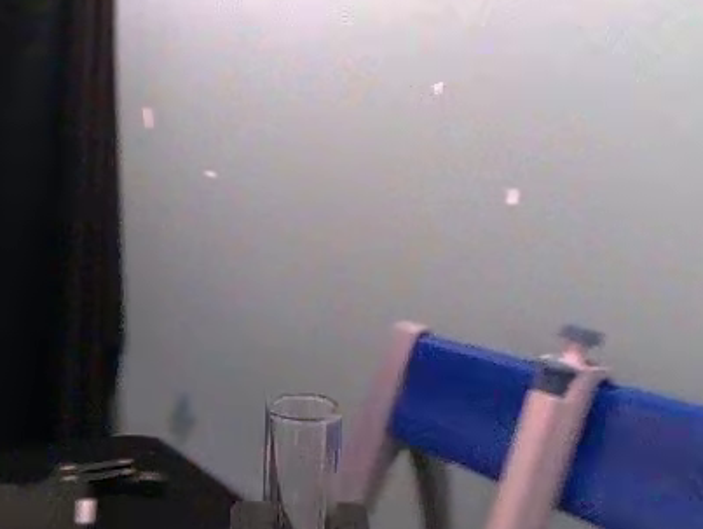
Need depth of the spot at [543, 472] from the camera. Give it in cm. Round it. Around 33 centimeters.
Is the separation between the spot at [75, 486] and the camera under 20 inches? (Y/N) Y
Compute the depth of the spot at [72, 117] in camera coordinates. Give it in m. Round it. Close to 1.01 meters.
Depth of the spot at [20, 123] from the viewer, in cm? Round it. Roughly 96 centimeters from the viewpoint.
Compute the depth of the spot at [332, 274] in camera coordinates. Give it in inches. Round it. Around 26 inches.
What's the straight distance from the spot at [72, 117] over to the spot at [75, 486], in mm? Approximately 722 millimeters.
